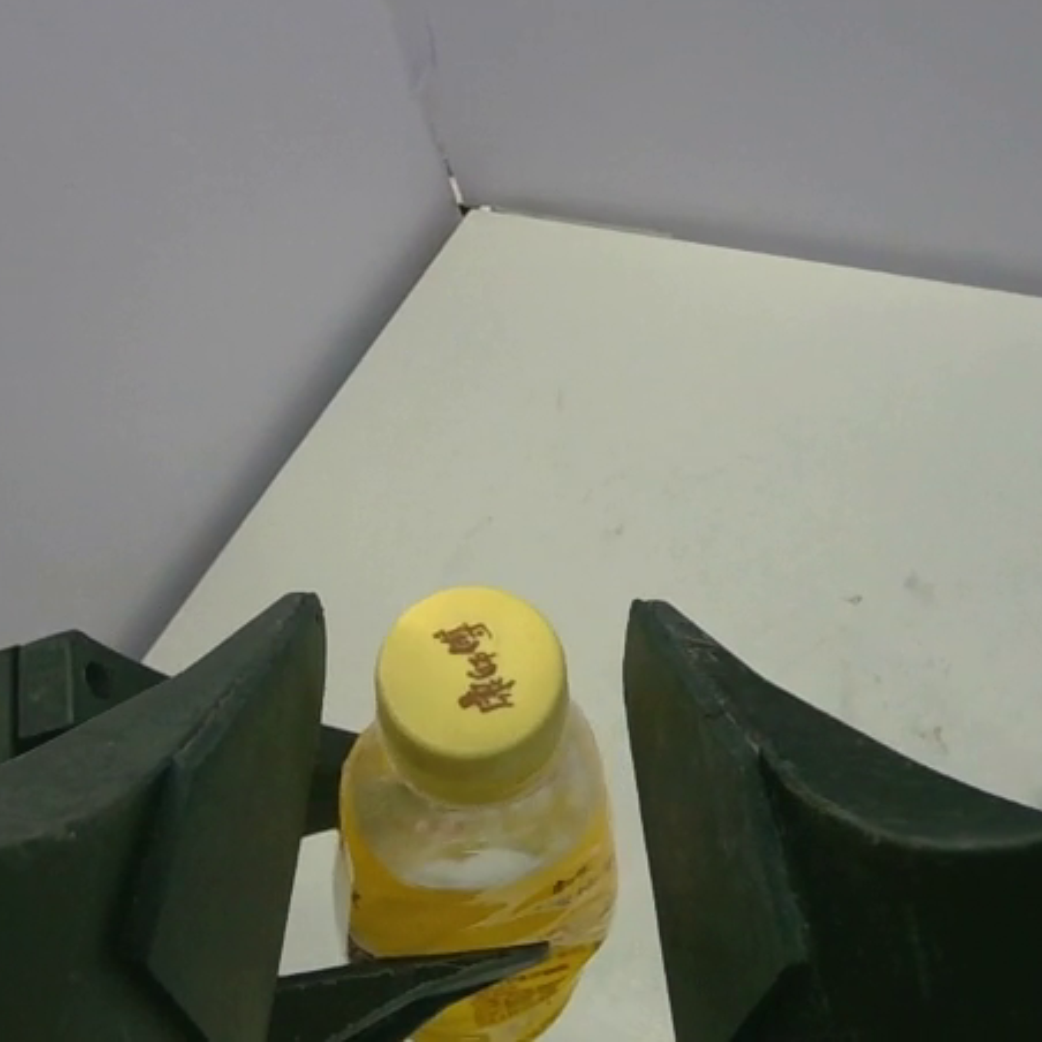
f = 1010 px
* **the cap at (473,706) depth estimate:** 150 mm
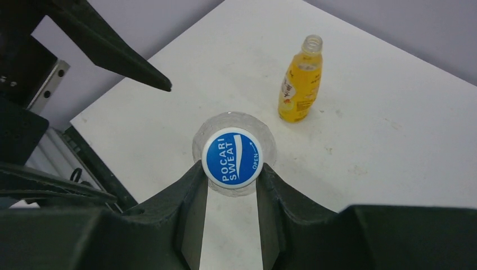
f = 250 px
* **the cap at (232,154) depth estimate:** 112 mm
